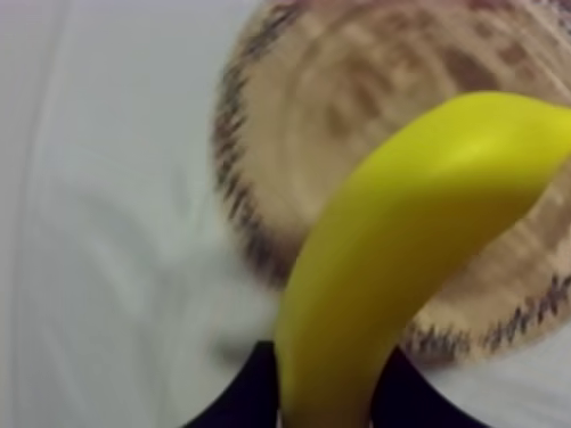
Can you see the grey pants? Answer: Nope
In this image, is point 103,192 over 0.23 metres away from the camera? Answer: Yep
Where in the image can you see the round wooden board? Answer: 308,101
